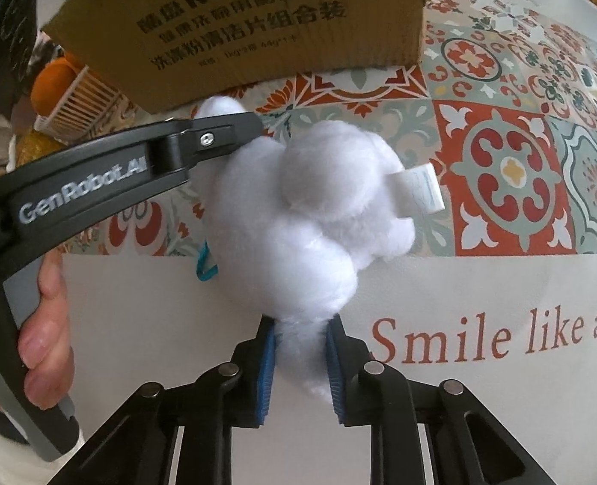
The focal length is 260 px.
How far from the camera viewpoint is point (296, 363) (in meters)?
0.10

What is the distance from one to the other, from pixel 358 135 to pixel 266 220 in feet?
0.14

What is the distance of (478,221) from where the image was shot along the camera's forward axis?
11.7 cm

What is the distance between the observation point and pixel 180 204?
17.5 cm

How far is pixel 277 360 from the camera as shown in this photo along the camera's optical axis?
106 mm

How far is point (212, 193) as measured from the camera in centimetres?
10.7

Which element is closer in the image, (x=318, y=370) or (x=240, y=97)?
(x=318, y=370)

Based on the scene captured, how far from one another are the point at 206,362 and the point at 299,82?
20.1 cm

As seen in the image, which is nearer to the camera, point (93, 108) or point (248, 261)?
point (248, 261)

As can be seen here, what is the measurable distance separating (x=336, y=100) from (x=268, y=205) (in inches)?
4.16

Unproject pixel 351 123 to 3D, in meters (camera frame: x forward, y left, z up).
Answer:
(0.148, -0.032, 0.073)

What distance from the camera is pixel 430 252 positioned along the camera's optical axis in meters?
0.12

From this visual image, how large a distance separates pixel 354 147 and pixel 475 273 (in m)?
0.10

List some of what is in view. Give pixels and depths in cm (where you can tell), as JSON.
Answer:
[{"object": "white slatted basket", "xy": [80, 105]}, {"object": "white plush toy", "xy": [313, 212], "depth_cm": 8.5}, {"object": "tablecloth", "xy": [509, 170], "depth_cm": 11.4}, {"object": "white fabric label", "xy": [416, 188], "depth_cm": 7.7}]

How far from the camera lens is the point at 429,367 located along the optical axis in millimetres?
112

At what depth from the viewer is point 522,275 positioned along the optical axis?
10.4 cm

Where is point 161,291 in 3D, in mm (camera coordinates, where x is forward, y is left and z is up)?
(168, 97, -34)

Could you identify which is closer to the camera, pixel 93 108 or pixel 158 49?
pixel 158 49
